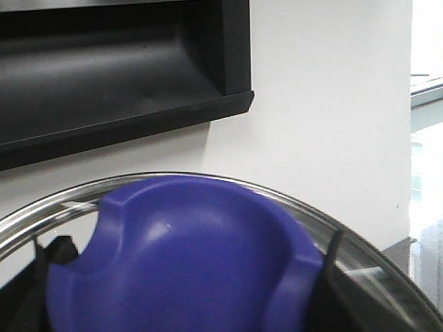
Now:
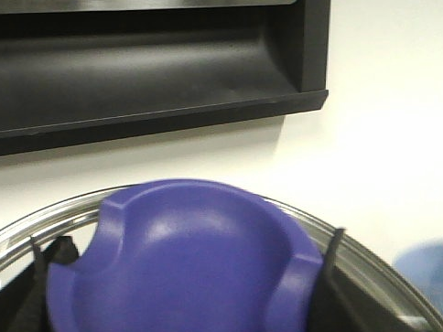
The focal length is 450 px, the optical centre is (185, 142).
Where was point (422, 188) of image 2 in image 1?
[351, 182]
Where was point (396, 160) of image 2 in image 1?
[325, 156]
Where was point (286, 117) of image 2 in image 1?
[211, 123]
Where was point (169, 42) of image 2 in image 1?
[72, 47]
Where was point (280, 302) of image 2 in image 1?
moved
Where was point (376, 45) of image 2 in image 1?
[298, 39]
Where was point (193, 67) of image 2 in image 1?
[102, 74]
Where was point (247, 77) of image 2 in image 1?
[165, 82]
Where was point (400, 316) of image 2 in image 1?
on the gripper
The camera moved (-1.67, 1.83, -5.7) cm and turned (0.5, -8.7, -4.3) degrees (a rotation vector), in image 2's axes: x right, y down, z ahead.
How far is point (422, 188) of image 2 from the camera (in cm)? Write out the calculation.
Same point in image 1: (351, 182)
Lens distortion: small
Corrected for the turn = (351, 182) rotated by (-0.5, 8.7, 4.3) degrees = (430, 205)
Shift in y = 205 − 188 = 17 px
Pixels from centre = 205 − 142 = 63 px
Depth = (focal length × move down − pixels from centre × move ahead) ÷ shift = (450 × 1.83 − 63 × (-5.7)) ÷ 17 = (823.5 − (-359.1)) ÷ 17 = 1182.6 ÷ 17 = 69.6 cm
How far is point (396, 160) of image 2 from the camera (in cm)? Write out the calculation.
Same point in image 1: (325, 156)
Lens distortion: small
Corrected for the turn = (325, 156) rotated by (-0.5, 8.7, 4.3) degrees = (403, 175)
Shift in y = 175 − 160 = 15 px
Pixels from centre = 175 − 142 = 33 px
Depth = (focal length × move down − pixels from centre × move ahead) ÷ shift = (450 × 1.83 − 33 × (-5.7)) ÷ 15 = (823.5 − (-188.1)) ÷ 15 = 1011.6 ÷ 15 = 67.4 cm
